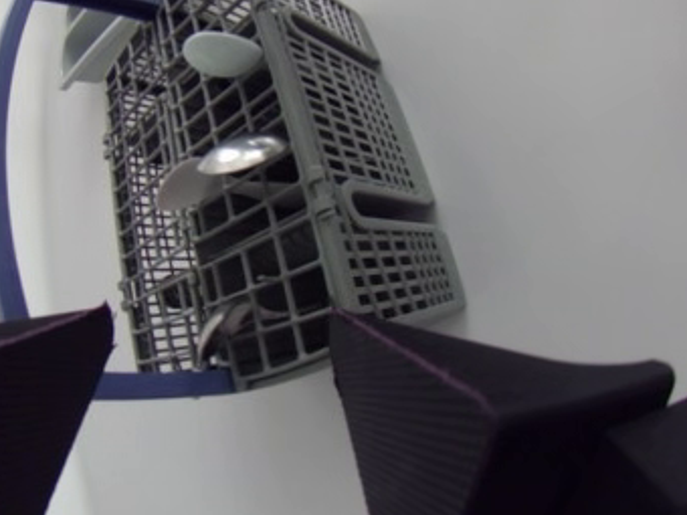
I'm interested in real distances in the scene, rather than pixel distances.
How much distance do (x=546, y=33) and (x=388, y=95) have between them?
10.4cm

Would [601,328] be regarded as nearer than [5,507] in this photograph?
No

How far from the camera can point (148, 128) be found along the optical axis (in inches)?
9.07

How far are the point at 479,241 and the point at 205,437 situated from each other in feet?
0.973

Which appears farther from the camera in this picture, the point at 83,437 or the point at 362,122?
the point at 83,437

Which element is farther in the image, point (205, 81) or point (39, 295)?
point (39, 295)

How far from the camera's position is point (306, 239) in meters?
0.170

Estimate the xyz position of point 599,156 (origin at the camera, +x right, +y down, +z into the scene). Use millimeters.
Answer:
(135, -46, 207)

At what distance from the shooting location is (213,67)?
6.57 inches

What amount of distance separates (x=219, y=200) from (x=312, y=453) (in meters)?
0.209

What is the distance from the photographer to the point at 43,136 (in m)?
0.668

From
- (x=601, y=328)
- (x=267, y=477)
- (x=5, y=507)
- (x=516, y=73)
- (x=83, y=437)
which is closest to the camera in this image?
(x=5, y=507)

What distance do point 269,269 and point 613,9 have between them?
0.742 ft

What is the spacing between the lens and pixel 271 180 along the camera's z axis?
17.9 cm

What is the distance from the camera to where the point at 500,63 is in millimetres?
236

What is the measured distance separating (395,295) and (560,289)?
0.319ft

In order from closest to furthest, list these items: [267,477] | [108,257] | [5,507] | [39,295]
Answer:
[5,507]
[267,477]
[108,257]
[39,295]

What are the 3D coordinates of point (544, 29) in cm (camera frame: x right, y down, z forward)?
(12.0, -12.0, 21.8)

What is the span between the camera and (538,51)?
22.1 centimetres

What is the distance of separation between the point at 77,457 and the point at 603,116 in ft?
2.446

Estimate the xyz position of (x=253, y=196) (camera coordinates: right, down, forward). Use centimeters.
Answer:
(-3.6, -2.5, 18.3)

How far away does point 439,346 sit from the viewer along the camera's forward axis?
74 mm

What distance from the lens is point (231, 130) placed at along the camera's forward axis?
0.635ft
